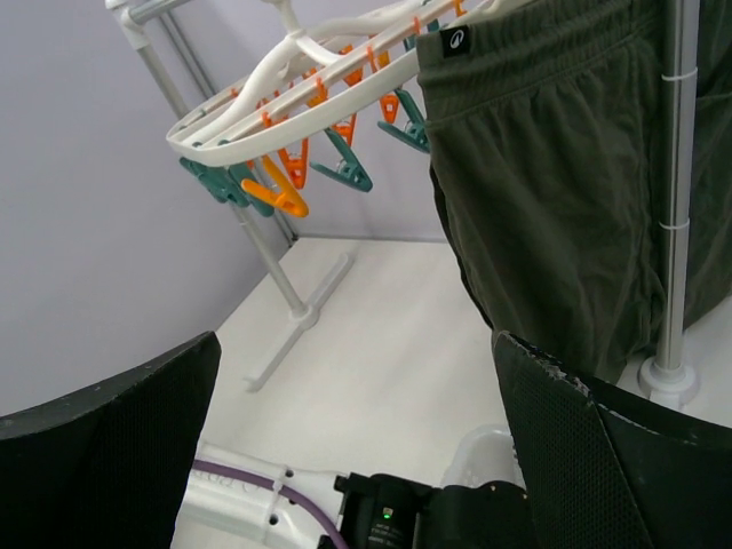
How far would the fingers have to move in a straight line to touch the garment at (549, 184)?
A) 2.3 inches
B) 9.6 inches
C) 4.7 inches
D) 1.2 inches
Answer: B)
